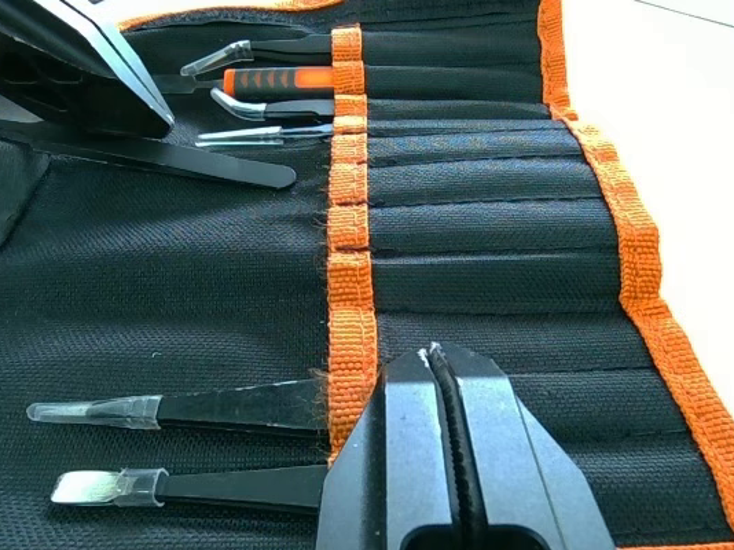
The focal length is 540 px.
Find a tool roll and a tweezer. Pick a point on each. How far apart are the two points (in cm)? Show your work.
Tool roll: at (465, 213), depth ≈ 12.5 cm
Tweezer: at (312, 48), depth ≈ 17.6 cm
Difference in the image plane ≈ 7.8 cm
Depth difference = 17.6 − 12.5 = 5.1 cm
Straight-line distance = √(difference in the image plane² + depth difference²) = √(7.8² + 5.1²) = 9.3 cm
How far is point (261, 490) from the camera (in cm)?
9.3
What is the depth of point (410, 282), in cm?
11.7
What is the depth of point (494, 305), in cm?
11.8
